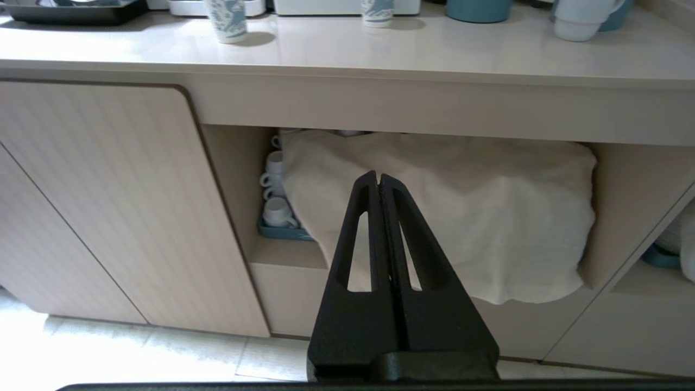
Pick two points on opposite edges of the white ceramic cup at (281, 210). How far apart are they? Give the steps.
Physical size ~ 7.1 cm
Opposite edges: (280, 226), (282, 198)
Size in the image = sqrt((282 - 280)**2 + (226 - 198)**2) = 28 px
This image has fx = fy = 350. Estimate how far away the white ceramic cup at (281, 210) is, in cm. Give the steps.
Depth = focal length * physical size / size in the image = 350 * 7.1 / 28 = 88.8 cm
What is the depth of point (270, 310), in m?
1.002
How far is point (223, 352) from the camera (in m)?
1.101
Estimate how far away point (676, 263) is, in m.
0.811
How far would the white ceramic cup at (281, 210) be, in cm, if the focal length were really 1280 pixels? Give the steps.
Depth = focal length * physical size / size in the image = 1280 * 7.1 / 28 = 324.6 cm
